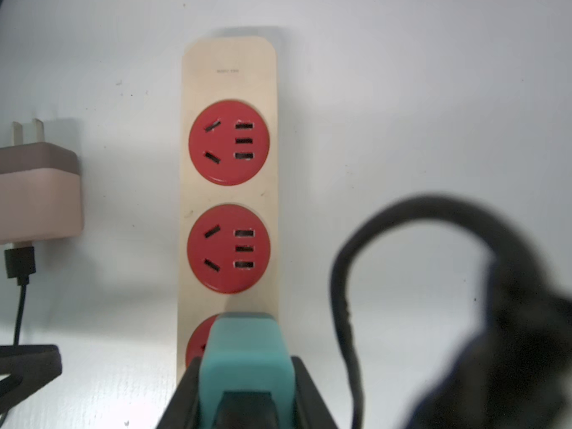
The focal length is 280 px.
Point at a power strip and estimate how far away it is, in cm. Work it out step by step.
Location: (230, 167)
Endpoints: (180, 206), (278, 208)
Size in the image = √((278 − 180)² + (208 − 206)²) = 98 px
Actual size ≈ 4.5 cm
Depth = focal length × actual size / size in the image = 280 × 4.5 / 98 = 12.9 cm
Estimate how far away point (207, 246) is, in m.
0.126
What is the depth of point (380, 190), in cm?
15.2
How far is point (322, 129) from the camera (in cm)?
15.6
